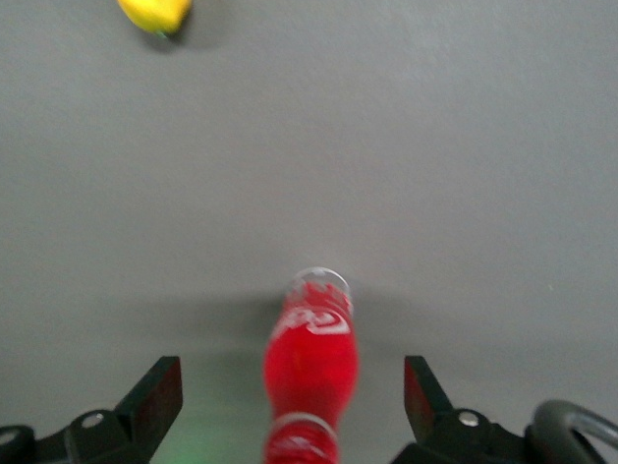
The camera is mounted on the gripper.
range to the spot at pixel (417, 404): 4.5 in
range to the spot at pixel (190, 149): 11.5 in
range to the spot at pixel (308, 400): 5.8 in
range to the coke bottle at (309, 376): 6.2 in
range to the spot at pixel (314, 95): 11.1 in
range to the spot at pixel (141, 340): 12.6 in
